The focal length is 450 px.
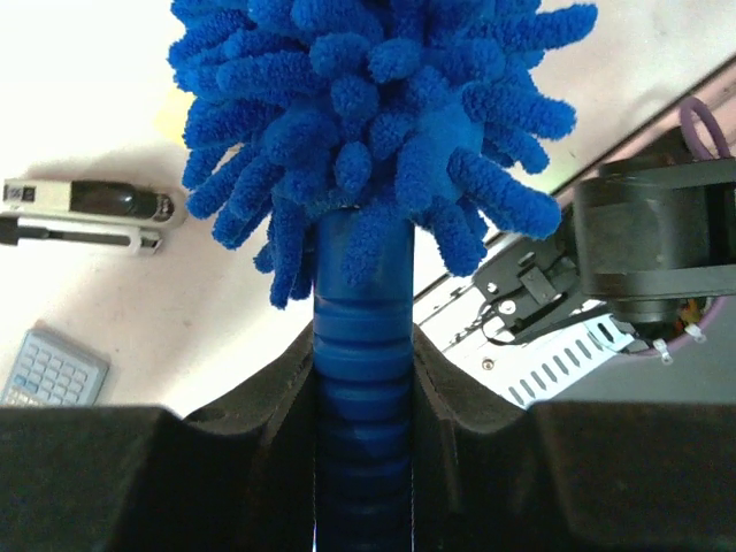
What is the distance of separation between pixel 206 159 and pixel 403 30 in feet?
0.17

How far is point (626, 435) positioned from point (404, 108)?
74 millimetres

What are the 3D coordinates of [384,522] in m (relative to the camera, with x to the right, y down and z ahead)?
(0.004, 0.057, 0.103)

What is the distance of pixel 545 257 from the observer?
354 millimetres

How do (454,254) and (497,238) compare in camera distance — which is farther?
(497,238)

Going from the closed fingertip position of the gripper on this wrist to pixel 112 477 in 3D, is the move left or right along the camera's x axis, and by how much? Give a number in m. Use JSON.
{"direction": "left", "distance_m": 0.016}

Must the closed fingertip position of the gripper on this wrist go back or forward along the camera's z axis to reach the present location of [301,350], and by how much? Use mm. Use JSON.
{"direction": "back", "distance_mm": 36}

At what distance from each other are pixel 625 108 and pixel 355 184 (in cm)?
34.9

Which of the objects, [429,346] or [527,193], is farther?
[429,346]

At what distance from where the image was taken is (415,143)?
8.9cm

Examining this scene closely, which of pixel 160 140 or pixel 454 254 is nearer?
pixel 454 254

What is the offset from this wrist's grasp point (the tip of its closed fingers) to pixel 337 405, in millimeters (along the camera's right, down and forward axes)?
(-5, 11, -47)

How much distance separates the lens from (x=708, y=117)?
31.6 centimetres

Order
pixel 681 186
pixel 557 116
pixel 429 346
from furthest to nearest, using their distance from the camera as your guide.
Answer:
pixel 681 186 → pixel 429 346 → pixel 557 116

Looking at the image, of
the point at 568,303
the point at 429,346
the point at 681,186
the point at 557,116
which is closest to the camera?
the point at 557,116

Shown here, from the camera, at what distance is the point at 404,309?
0.345 ft

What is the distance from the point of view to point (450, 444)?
64mm

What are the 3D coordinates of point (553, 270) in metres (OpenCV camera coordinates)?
(0.145, -0.004, 0.353)

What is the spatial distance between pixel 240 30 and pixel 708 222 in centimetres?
23.0

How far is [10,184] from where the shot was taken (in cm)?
37.8

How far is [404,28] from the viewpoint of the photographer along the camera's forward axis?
89mm

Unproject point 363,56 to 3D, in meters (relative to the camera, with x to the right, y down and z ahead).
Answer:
(-0.001, -0.042, 0.087)

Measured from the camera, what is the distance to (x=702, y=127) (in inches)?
13.20

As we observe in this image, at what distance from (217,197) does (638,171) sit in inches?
8.22

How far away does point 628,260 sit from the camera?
0.23 meters

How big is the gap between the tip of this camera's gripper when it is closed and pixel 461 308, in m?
0.24

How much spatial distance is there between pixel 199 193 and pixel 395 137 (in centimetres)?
4.7
